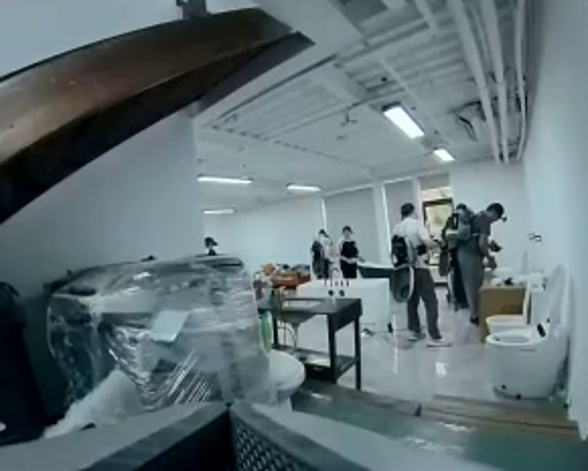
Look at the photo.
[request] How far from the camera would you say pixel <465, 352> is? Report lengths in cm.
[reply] 298.2 cm, roughly.
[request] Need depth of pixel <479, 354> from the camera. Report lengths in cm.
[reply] Estimated at 288.0 cm.
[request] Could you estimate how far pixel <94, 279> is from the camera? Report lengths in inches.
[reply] I'd say 35.0 in.
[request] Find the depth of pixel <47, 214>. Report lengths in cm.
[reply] Pixel <47, 214> sits about 149.0 cm away.
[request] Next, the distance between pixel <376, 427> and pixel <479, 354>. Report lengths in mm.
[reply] About 1911 mm apart.
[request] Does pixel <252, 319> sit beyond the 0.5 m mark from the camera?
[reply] Yes
